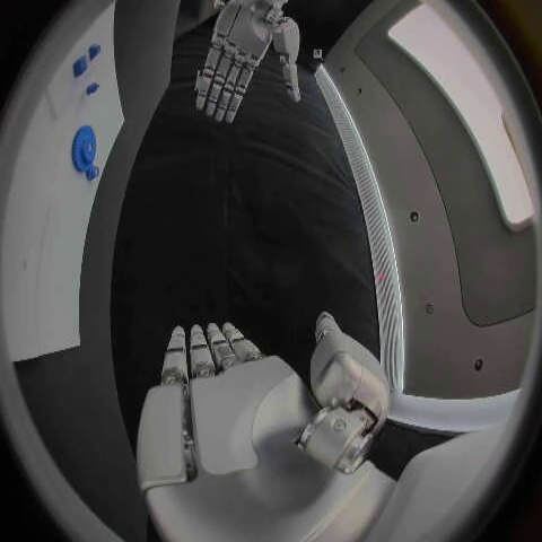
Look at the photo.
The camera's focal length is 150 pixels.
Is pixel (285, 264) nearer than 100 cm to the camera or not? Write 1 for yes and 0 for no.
1

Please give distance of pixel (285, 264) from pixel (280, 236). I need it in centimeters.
Around 12.4 cm.

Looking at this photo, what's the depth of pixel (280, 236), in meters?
It's about 0.797 m away.

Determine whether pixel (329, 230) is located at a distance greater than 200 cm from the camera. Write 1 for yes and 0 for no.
0

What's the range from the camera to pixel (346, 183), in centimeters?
Around 113.1 cm.

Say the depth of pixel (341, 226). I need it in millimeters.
Maybe 998 mm.

